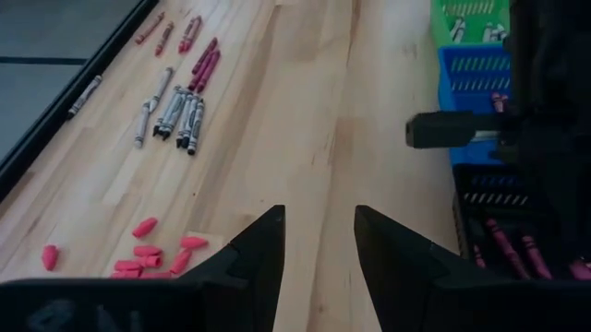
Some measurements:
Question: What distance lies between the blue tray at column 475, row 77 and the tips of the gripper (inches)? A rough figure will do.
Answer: 13in.

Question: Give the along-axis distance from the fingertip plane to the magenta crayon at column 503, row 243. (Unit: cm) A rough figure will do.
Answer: 12cm.

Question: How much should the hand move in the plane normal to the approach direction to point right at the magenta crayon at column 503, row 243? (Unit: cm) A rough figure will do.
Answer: 16cm to the right, 9cm down.

